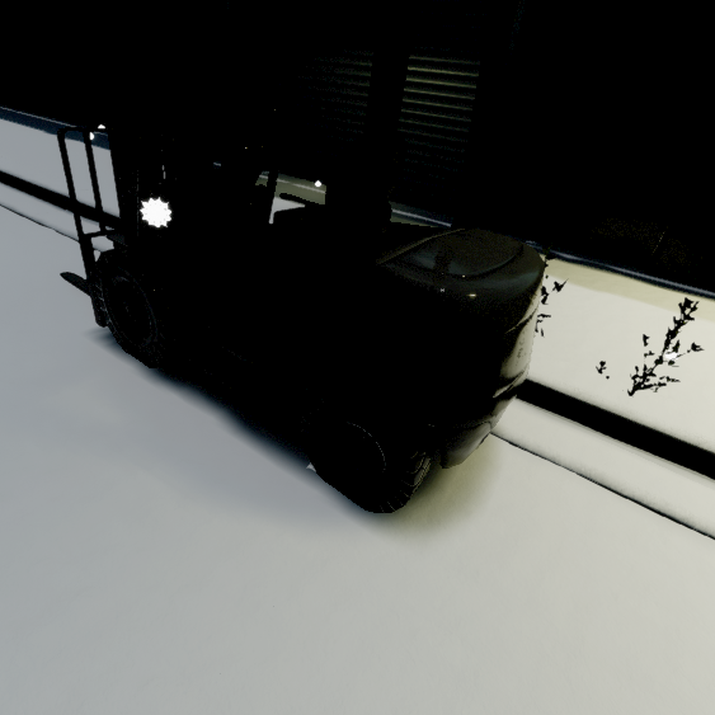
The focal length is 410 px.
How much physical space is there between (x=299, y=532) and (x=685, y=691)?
1490 mm

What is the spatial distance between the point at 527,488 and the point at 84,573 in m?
2.05

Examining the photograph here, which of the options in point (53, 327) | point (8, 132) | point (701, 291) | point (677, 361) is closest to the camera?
point (53, 327)

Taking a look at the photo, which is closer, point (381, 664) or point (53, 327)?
point (381, 664)

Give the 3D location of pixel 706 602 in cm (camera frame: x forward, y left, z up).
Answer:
(181, -148, -104)

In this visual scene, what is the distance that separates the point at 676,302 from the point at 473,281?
167 inches

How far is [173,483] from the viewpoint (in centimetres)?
187

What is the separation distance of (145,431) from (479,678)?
1.83m

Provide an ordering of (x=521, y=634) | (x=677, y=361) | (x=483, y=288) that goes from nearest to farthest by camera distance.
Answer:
1. (x=483, y=288)
2. (x=521, y=634)
3. (x=677, y=361)

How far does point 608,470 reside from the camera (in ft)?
7.55

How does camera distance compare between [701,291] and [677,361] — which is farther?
[701,291]

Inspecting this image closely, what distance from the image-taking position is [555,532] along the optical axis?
1987mm

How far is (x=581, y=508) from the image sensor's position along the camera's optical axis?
2.14 meters

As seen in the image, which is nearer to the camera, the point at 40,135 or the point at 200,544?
the point at 200,544

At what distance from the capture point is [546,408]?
271cm

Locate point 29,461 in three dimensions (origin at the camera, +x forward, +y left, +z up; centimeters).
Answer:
(183, 153, -48)

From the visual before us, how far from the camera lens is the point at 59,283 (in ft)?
11.0

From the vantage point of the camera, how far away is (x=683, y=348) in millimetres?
3445

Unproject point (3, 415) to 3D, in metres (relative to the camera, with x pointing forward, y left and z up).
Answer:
(2.05, 1.86, -0.31)

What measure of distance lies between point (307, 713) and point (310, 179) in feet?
26.0

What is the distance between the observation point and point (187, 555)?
63.2 inches

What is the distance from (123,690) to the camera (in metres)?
1.23

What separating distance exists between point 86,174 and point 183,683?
6657mm
